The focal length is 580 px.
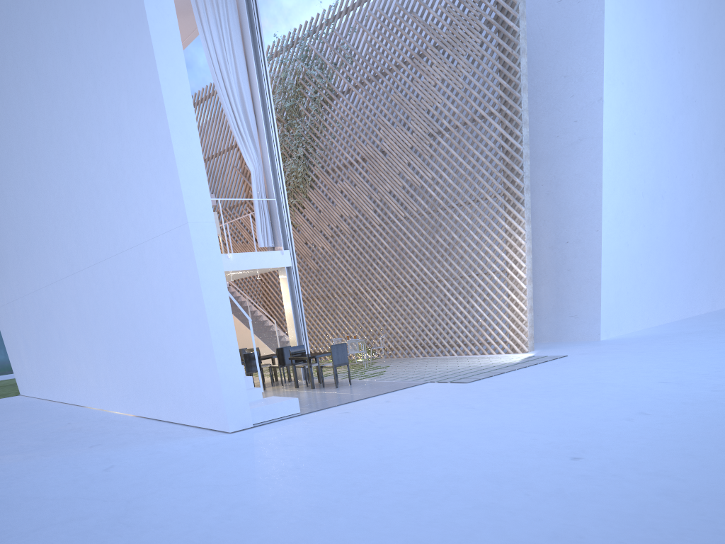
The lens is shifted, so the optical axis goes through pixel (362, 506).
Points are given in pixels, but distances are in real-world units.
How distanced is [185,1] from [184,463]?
5.22m

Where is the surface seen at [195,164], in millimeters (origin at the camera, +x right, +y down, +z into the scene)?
(-1061, -2173, 3707)

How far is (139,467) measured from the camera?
3515 millimetres

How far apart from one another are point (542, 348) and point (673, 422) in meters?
4.26

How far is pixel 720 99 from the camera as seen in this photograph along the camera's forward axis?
7.80 metres

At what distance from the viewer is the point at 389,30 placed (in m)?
6.53

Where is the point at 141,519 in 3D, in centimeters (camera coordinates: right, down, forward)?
(-96, 6, 254)

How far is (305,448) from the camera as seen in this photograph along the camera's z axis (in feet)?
11.3

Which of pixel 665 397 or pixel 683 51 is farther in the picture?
pixel 683 51

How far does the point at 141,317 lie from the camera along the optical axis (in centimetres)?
480

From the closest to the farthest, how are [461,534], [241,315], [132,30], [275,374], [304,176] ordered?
[461,534], [132,30], [275,374], [304,176], [241,315]

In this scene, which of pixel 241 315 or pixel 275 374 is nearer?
pixel 275 374

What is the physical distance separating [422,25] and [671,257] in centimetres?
418

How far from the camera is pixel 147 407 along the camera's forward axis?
534 cm

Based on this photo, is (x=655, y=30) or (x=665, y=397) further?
(x=655, y=30)

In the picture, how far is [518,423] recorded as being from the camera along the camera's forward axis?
11.1 feet

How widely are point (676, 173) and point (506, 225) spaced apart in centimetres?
292

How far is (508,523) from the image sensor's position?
6.57ft

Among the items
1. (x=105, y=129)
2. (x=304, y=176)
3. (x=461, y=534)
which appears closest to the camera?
(x=461, y=534)

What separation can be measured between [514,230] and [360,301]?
2422mm

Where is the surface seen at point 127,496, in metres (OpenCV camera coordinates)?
(-1.18, -0.05, 2.94)

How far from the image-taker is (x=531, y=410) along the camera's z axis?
369cm

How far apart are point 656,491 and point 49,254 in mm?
6570
